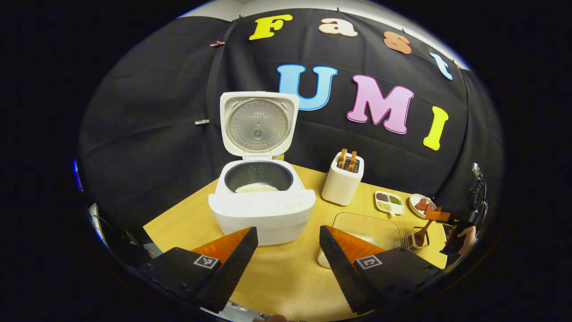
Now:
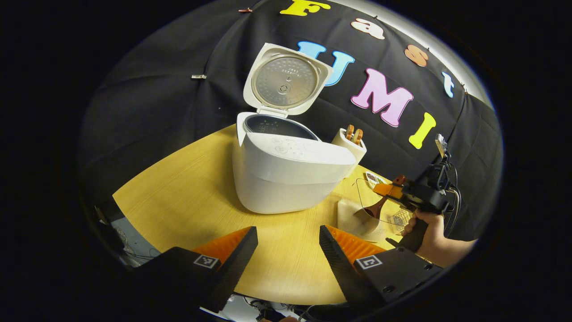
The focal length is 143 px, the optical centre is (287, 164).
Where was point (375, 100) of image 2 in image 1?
[373, 110]
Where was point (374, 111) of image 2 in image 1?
[375, 122]
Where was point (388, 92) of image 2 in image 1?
[384, 96]
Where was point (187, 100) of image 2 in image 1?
[199, 144]
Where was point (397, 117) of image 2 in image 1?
[403, 122]
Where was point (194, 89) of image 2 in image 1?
[201, 133]
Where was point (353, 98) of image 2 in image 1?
[348, 114]
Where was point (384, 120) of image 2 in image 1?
[390, 130]
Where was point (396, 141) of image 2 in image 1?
[409, 148]
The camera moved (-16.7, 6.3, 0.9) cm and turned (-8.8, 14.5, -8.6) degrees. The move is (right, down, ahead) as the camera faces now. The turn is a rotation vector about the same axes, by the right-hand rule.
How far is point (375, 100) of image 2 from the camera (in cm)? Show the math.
Match in image 1: (373, 110)
Lens distortion: too large to triangulate
Estimated depth: about 62.7 cm
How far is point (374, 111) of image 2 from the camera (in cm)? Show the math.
Match in image 1: (375, 122)
Lens distortion: too large to triangulate
Estimated depth: about 66.1 cm
